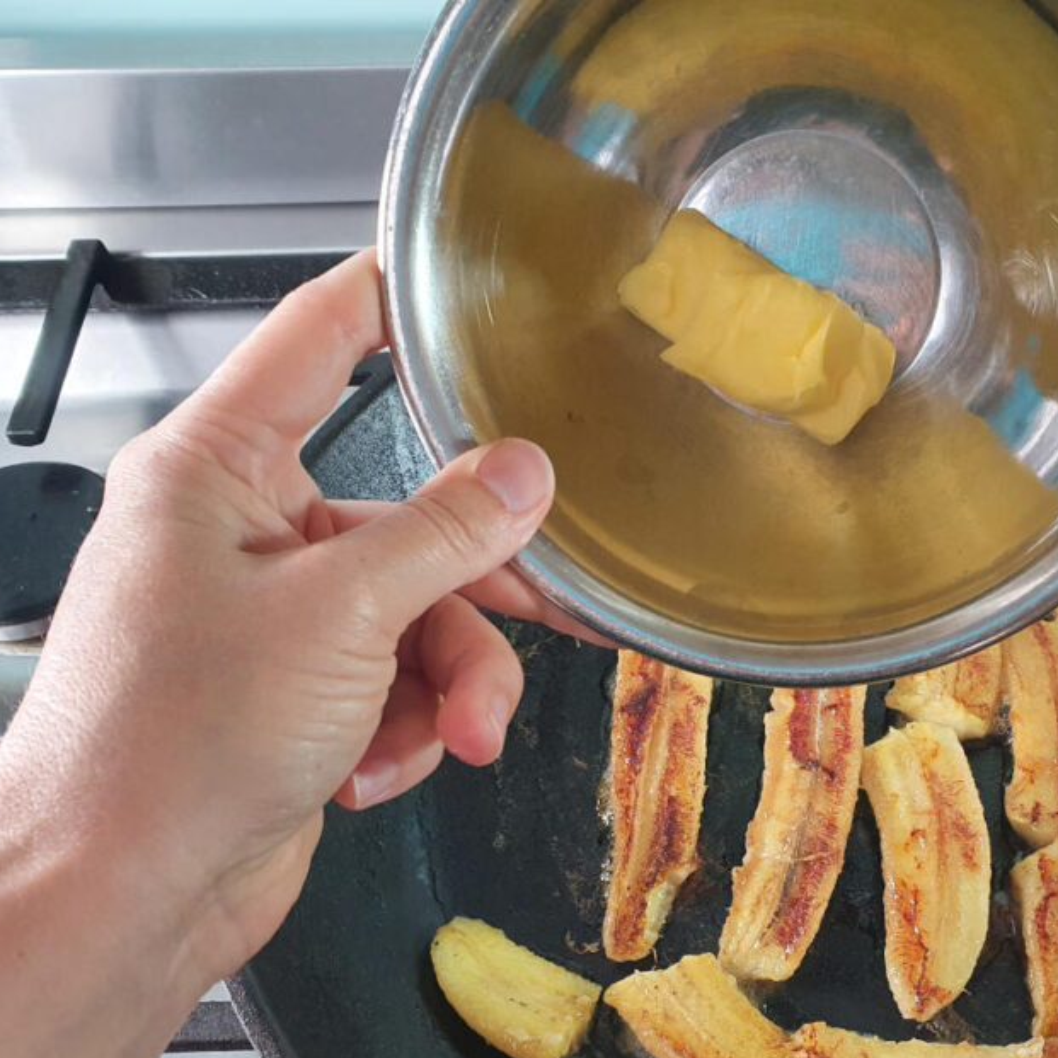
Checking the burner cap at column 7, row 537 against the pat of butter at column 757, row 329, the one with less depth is the pat of butter.
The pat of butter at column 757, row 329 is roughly 3.0 cm across.
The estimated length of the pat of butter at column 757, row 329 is 6.1 cm.
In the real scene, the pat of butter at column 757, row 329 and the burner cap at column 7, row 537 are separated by 25.7 cm, point to point.
